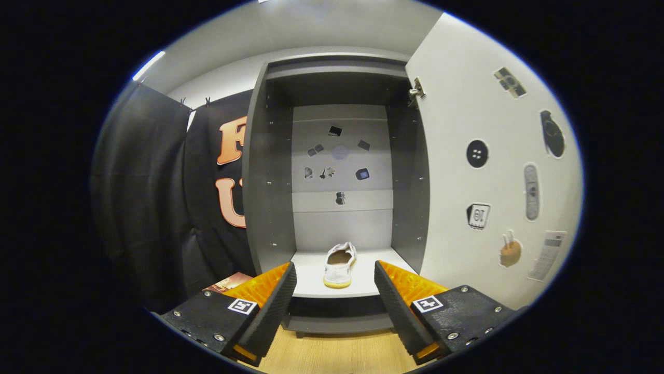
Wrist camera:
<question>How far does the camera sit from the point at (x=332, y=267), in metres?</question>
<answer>0.350 metres</answer>
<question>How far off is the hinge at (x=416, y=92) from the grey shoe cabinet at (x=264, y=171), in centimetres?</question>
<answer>39.0 centimetres</answer>
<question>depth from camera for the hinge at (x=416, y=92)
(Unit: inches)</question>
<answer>10.9 inches</answer>
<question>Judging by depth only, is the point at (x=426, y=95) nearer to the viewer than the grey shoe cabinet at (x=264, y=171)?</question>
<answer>yep</answer>
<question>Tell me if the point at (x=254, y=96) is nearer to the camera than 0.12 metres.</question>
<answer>nope</answer>
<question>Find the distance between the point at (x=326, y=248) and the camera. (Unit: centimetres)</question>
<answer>59.3 centimetres</answer>
